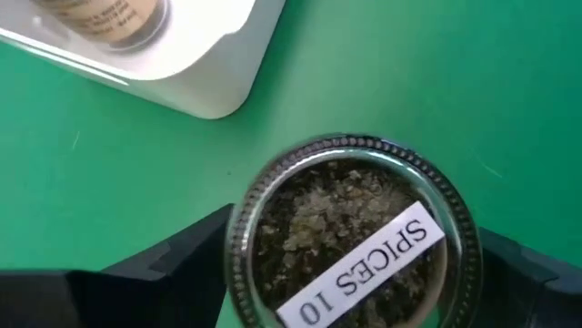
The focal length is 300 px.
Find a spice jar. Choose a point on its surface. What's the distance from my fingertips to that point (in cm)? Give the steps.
Where the fingertips would meet: pixel (321, 218), depth: about 11.0 cm
Spice jar: pixel (355, 249), depth: about 6.6 cm
Ahead = object depth - fingertip depth = 6.6 - 11.0 = -4.4 cm
Right of the fingertips: about 0.4 cm
Down from the fingertips: about -0.1 cm
Total distance = sqrt(ahead^2 + right^2 + down^2) = sqrt((-4.4)^2 + 0.4^2 + (-0.1)^2) = 4.4 cm
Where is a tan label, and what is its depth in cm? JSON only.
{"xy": [105, 21], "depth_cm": 15.6}
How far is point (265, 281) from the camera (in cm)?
6.7
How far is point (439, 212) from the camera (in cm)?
6.8
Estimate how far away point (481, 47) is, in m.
0.183
